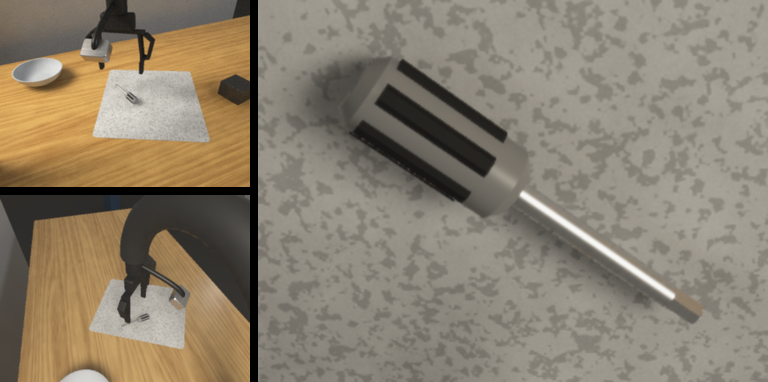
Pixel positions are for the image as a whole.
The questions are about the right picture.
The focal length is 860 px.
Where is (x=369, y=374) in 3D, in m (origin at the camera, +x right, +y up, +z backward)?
(-0.043, -0.055, -0.258)

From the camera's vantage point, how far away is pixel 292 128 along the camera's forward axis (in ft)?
0.704

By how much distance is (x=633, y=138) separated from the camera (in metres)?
0.206

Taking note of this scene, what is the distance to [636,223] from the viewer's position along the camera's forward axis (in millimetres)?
219

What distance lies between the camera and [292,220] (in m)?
0.230

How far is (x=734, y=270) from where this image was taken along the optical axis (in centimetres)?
22.4

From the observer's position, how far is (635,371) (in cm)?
24.7

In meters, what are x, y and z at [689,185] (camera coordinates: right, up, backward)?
(0.044, 0.001, -0.211)

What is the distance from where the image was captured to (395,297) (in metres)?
0.241

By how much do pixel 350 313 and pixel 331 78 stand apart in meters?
0.073

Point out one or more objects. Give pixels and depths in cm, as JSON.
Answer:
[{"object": "screwdriver", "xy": [477, 166], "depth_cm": 19.2}]

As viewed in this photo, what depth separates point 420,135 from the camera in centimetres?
18.9
